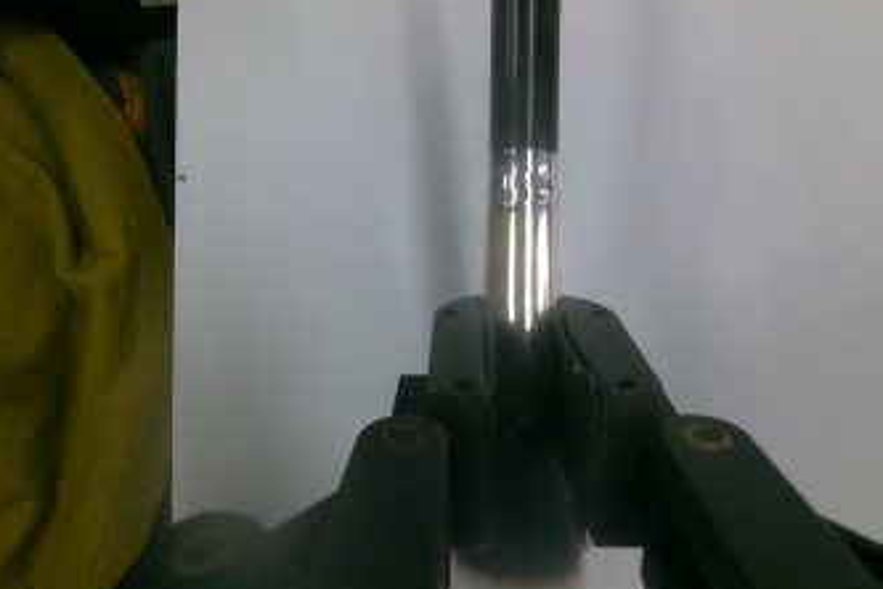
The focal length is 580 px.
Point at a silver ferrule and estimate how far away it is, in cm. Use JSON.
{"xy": [521, 277], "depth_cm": 8.5}
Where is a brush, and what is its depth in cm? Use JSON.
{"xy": [526, 553], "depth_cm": 8.4}
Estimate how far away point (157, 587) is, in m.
0.051
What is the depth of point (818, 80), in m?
0.175
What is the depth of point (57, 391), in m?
0.227
